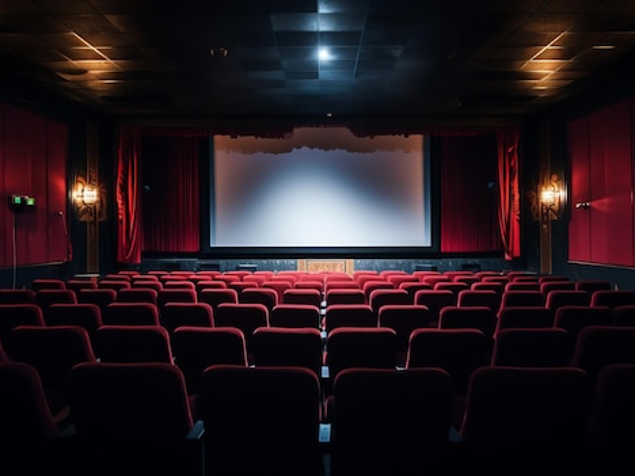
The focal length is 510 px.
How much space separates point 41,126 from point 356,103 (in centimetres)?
578

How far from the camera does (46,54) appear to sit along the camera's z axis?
7.16 metres

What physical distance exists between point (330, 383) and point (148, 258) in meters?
9.78

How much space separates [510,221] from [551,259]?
1.30 metres

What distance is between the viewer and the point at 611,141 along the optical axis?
27.8ft

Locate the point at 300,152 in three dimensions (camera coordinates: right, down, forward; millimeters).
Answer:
(-388, -1964, 11617)

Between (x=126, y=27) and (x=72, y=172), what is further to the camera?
(x=72, y=172)

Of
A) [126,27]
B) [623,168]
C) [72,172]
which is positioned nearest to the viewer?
[126,27]

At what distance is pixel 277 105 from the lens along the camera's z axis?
1011 centimetres

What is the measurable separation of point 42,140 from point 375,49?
616 centimetres

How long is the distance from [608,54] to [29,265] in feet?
31.9

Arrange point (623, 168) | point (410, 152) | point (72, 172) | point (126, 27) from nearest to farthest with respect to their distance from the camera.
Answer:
point (126, 27)
point (623, 168)
point (72, 172)
point (410, 152)

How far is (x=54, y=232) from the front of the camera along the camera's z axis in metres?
9.46

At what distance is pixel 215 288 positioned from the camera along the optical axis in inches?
231

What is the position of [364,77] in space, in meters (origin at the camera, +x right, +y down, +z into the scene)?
(0.76, -2.61, 8.22)

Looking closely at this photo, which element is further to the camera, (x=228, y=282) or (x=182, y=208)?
(x=182, y=208)

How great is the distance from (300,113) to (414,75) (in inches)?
135

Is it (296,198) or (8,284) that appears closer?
(8,284)

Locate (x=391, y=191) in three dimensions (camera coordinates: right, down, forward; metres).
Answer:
(1.71, -1.07, 11.66)

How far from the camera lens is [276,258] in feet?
37.9

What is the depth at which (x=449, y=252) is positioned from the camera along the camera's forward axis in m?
11.8

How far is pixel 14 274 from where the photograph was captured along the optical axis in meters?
8.33

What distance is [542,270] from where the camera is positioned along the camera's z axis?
10.8m
